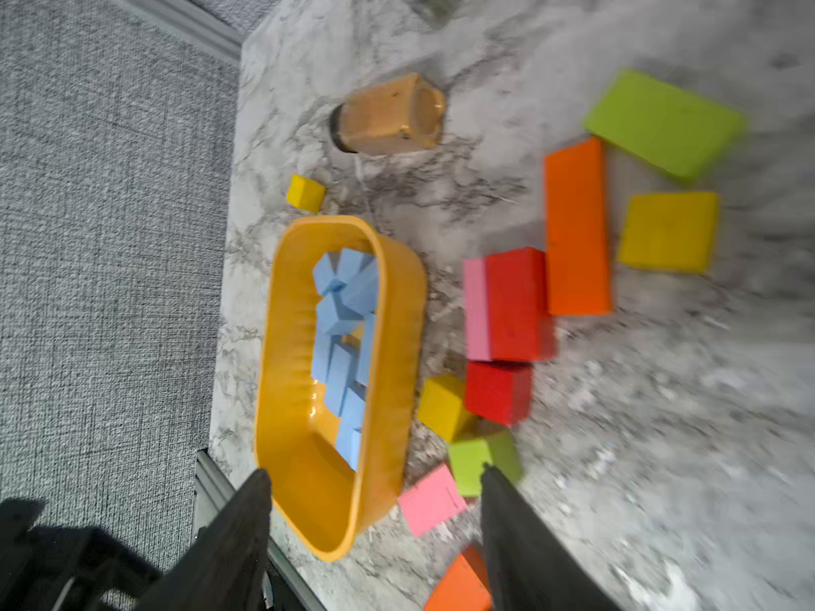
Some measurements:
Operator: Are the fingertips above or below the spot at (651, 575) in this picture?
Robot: above
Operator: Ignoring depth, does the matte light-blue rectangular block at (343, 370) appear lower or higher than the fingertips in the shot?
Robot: higher
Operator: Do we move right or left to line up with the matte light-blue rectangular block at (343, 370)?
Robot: left
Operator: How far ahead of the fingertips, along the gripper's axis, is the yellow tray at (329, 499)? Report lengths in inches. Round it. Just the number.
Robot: 6
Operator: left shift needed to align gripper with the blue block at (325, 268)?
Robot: yes
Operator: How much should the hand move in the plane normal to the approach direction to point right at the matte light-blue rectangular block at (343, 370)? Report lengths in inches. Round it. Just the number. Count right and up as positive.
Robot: [-1, -5]
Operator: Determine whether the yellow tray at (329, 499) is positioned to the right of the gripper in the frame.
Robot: no
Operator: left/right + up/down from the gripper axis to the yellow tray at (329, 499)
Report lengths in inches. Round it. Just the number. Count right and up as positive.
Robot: [-2, -8]
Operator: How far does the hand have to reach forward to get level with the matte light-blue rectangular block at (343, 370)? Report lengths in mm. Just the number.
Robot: 202
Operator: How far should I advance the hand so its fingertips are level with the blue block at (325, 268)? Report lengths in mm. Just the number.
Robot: 249
